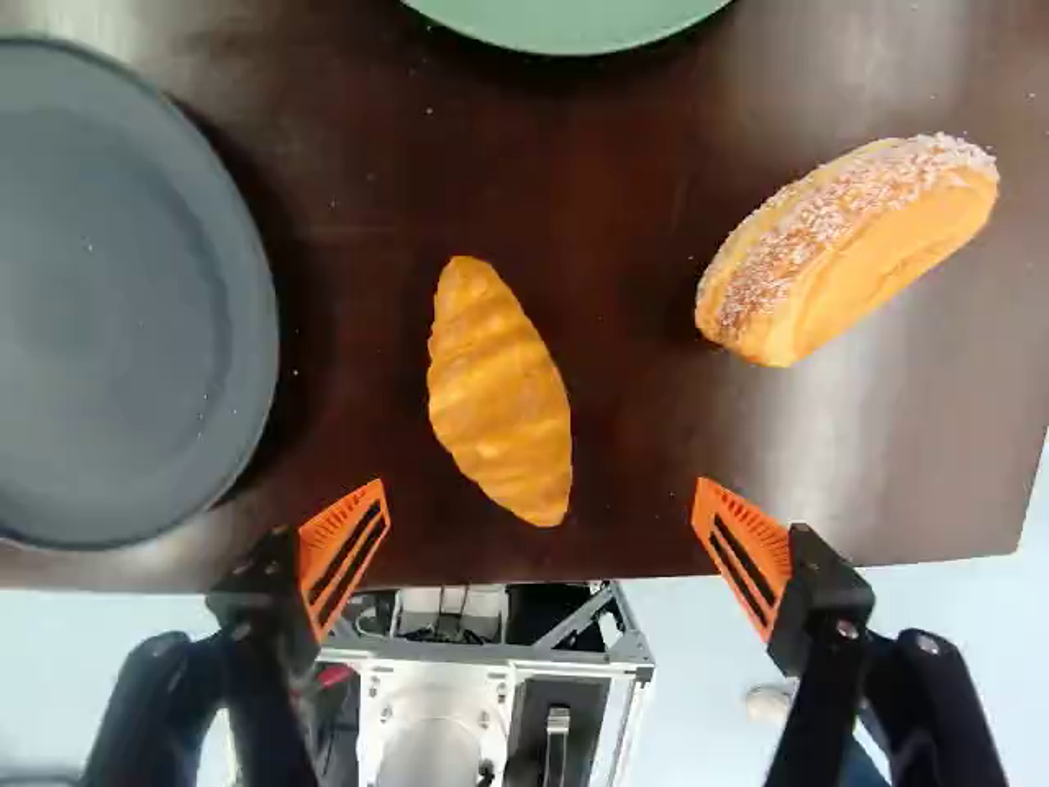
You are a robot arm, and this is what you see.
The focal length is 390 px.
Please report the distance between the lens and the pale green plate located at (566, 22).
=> About 17.5cm.
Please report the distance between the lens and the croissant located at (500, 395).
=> About 17.4cm.
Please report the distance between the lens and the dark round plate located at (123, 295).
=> About 19.3cm.
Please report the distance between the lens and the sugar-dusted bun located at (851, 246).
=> About 15.6cm.
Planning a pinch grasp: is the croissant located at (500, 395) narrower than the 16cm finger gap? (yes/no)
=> yes
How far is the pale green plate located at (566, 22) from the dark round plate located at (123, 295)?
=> Just about 25.5cm.
